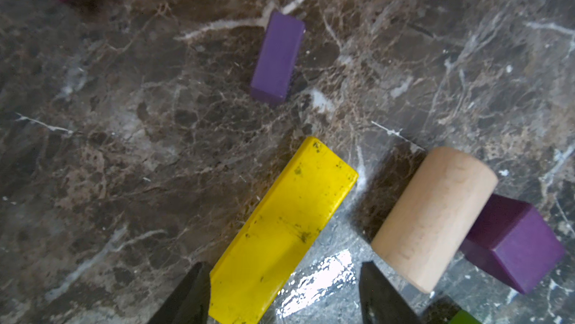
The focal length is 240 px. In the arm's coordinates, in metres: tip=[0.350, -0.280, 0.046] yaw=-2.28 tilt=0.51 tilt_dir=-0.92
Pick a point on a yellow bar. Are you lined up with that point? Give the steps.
Yellow bar: pixel (283, 236)
Where the gripper would land: (280, 253)
Gap right in the picture ≈ 0.001 m
Gap up in the picture ≈ 0.008 m
Picture right, in the arm's axes = (cos(yaw), sin(yaw)) = (cos(-2.28), sin(-2.28)) = (-0.651, -0.759)
Picture up, in the arm's axes = (-sin(yaw), cos(yaw)) = (0.759, -0.651)
Move = gap right * picture right + gap up * picture up = 0.001 * (-0.651, -0.759) + 0.008 * (0.759, -0.651) = (0.005, -0.006) m
Target = tip + move = (0.350, -0.280) + (0.005, -0.006) = (0.355, -0.286) m
Length of the move = sqrt(0.005^2 + (-0.006)^2) = 0.008 m
Lined up (within 0.02 m)? 0.008 < 0.02, so yes
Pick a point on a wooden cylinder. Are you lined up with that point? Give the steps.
Wooden cylinder: pixel (432, 218)
Where the gripper would land: (280, 253)
Gap right in the picture ≈ 0.066 m
Gap up in the picture ≈ 0.016 m
Picture right, in the arm's axes = (cos(yaw), sin(yaw)) = (cos(-2.28), sin(-2.28)) = (-0.651, -0.759)
Picture up, in the arm's axes = (-sin(yaw), cos(yaw)) = (0.759, -0.651)
Move = gap right * picture right + gap up * picture up = 0.066 * (-0.651, -0.759) + 0.016 * (0.759, -0.651) = (-0.031, -0.061) m
Target = tip + move = (0.350, -0.280) + (-0.031, -0.061) = (0.319, -0.341) m
Length of the move = sqrt((-0.031)^2 + (-0.061)^2) = 0.068 m
Lined up (within 0.02 m)? 0.068 >= 0.02, so no
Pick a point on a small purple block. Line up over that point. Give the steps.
Small purple block: pixel (275, 58)
Where the gripper would land: (280, 253)
Gap right in the picture ≈ -0.003 m
Gap up in the picture ≈ 0.079 m
Picture right, in the arm's axes = (cos(yaw), sin(yaw)) = (cos(-2.28), sin(-2.28)) = (-0.651, -0.759)
Picture up, in the arm's axes = (-sin(yaw), cos(yaw)) = (0.759, -0.651)
Move = gap right * picture right + gap up * picture up = -0.003 * (-0.651, -0.759) + 0.079 * (0.759, -0.651) = (0.062, -0.049) m
Target = tip + move = (0.350, -0.280) + (0.062, -0.049) = (0.412, -0.329) m
Length of the move = sqrt(0.062^2 + (-0.049)^2) = 0.079 m
Already lined up (within 0.02 m)? 0.079 >= 0.02, so no
